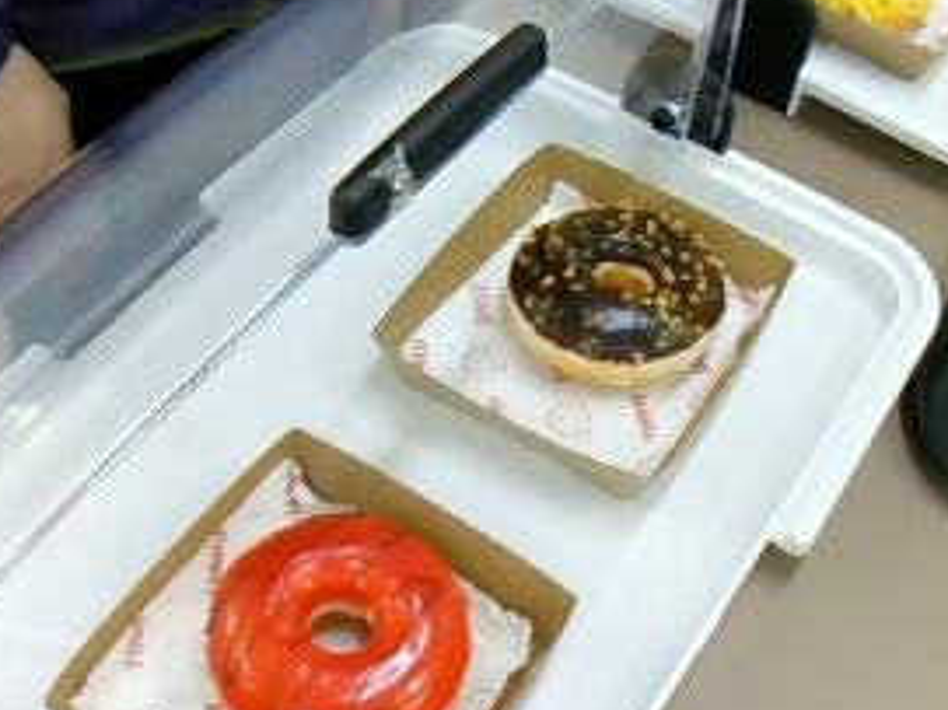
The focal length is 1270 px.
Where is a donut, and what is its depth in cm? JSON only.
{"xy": [320, 704], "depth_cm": 40.5}
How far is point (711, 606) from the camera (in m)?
0.465
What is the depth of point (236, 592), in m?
0.426
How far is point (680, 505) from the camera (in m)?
0.504
